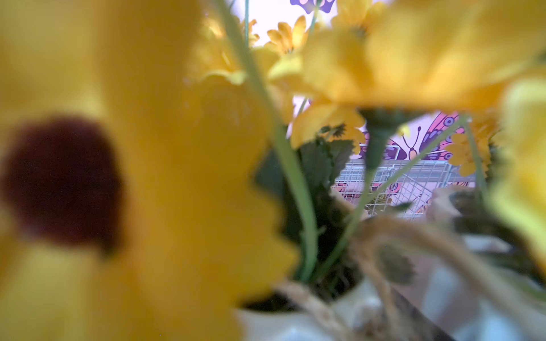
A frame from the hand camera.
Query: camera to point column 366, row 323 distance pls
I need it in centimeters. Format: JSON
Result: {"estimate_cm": 6.4}
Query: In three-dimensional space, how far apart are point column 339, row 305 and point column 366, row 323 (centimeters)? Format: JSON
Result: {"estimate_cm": 0.9}
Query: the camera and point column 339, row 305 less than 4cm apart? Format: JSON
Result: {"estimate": false}
